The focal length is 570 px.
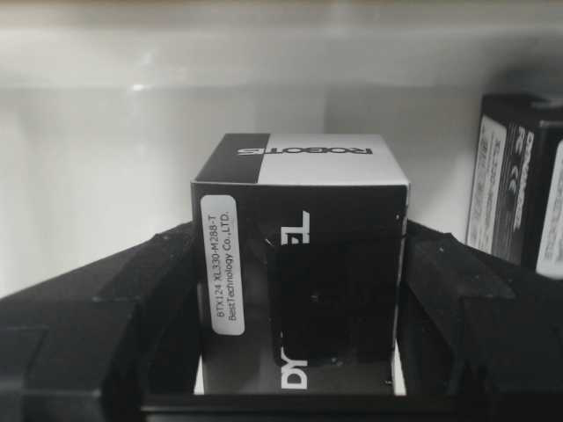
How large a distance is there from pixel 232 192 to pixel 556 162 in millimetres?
80

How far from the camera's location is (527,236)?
146 millimetres

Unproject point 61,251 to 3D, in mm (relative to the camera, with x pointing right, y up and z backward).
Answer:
(-79, -12, -207)

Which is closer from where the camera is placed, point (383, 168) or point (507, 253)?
point (383, 168)

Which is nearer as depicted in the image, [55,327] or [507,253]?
[55,327]

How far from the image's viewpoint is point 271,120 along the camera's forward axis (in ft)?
0.62

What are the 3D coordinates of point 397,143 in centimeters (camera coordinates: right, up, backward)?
(3.9, 2.5, -18.9)

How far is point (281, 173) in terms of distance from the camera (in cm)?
12.2

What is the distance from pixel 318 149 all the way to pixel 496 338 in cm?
7.2

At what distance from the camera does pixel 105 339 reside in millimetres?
81

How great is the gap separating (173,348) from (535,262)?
0.306 ft

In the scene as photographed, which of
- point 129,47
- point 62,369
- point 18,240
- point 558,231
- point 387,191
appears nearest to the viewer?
point 62,369

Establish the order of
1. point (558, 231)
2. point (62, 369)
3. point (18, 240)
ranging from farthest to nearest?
point (18, 240)
point (558, 231)
point (62, 369)

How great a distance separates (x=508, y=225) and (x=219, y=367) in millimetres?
88

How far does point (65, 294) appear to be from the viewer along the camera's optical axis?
94 mm

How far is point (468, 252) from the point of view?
116mm

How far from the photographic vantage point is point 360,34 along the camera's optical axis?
0.17m

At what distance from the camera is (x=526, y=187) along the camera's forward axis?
0.479 feet

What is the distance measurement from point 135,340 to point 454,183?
0.14m

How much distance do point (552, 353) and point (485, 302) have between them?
0.01 m

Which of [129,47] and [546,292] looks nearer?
[546,292]

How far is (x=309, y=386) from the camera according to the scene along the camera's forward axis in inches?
5.26

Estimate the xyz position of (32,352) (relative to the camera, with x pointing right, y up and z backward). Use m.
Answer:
(-0.034, -0.018, -0.079)
